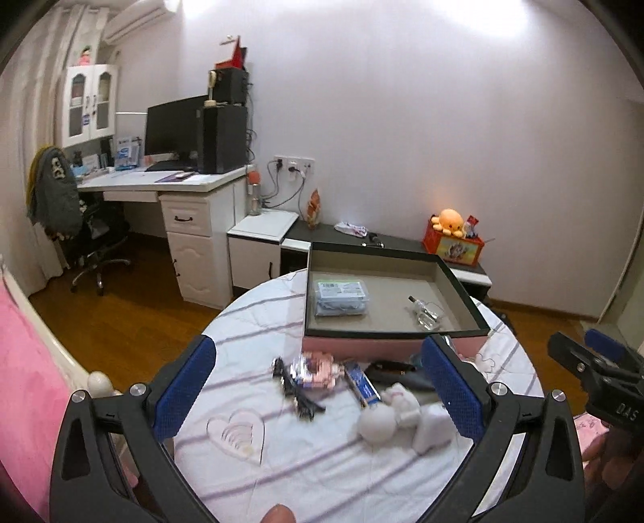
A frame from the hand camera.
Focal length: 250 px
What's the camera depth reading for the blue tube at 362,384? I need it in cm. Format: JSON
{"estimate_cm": 27.4}
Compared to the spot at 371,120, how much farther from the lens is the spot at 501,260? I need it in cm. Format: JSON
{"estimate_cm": 23.3}
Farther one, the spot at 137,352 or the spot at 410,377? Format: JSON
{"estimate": "spot at 137,352"}
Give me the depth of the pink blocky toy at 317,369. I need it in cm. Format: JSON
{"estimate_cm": 28.0}
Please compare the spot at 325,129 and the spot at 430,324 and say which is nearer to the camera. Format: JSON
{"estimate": "spot at 430,324"}
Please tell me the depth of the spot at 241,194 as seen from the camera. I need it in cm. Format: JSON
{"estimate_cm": 133.7}
